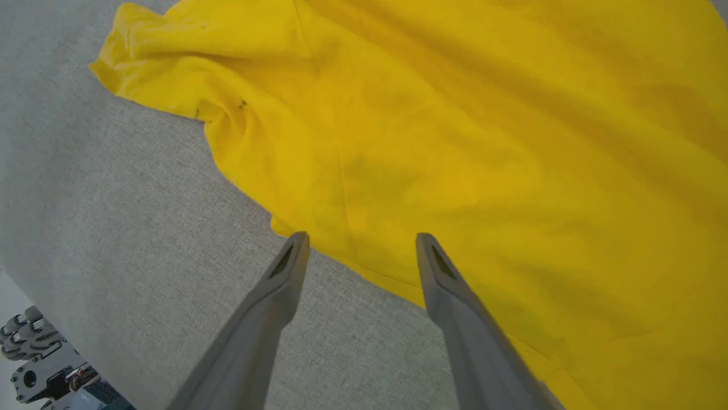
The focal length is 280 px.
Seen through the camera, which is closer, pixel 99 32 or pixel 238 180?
pixel 238 180

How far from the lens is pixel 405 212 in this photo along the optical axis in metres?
0.138

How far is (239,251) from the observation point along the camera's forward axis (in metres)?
0.158

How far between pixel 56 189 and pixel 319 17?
0.214 meters

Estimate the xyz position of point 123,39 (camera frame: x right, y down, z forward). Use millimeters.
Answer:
(-154, -107, 173)

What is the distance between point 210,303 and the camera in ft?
0.523

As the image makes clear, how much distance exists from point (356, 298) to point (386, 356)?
3.3 cm

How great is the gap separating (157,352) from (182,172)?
0.112 m

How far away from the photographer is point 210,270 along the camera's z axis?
0.160m

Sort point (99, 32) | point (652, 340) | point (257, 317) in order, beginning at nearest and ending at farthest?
point (257, 317)
point (652, 340)
point (99, 32)

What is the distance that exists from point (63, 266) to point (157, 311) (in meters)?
0.087

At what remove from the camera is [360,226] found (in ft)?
0.446

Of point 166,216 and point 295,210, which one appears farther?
point 166,216

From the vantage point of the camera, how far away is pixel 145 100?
0.172 m

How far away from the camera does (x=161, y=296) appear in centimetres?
16.6

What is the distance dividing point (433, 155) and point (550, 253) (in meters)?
0.069

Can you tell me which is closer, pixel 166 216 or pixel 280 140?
pixel 280 140

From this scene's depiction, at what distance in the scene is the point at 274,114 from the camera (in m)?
0.145

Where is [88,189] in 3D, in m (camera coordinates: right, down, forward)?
(-0.181, -0.009, 0.178)

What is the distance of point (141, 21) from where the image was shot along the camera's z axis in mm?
170

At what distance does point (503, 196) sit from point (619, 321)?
76mm

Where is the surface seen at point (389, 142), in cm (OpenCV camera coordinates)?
(1.4, -3.1, 14.0)

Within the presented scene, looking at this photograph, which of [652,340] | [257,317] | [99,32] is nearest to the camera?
[257,317]
